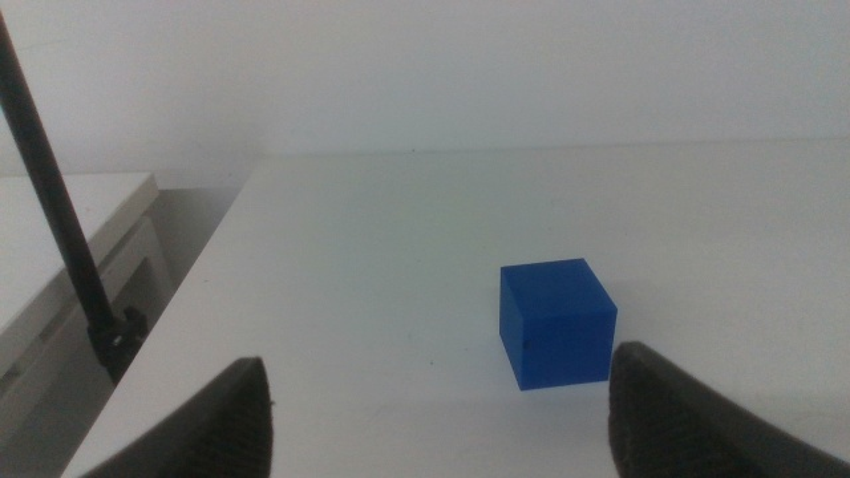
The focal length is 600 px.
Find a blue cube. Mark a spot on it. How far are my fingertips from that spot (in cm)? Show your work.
Where the fingertips would meet: at (450, 385), depth ≈ 11.9 cm
Blue cube: at (558, 323), depth ≈ 30.8 cm
Forward = object depth - fingertip depth = 30.8 - 11.9 = 18.9 cm
Right of the fingertips ≈ 6.1 cm
Down from the fingertips ≈ 1.3 cm
Total distance = sqrt(forward^2 + right^2 + down^2) = sqrt(18.9^2 + 6.1^2 + 1.3^2) = 19.9 cm
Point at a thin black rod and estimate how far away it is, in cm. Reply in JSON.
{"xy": [60, 227], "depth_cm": 43.9}
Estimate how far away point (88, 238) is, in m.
0.510
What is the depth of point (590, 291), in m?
0.322
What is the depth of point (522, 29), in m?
0.578
